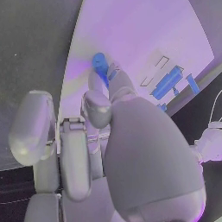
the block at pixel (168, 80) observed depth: 17.1 cm.
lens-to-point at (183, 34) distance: 13.1 cm.
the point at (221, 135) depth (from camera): 26.1 cm.
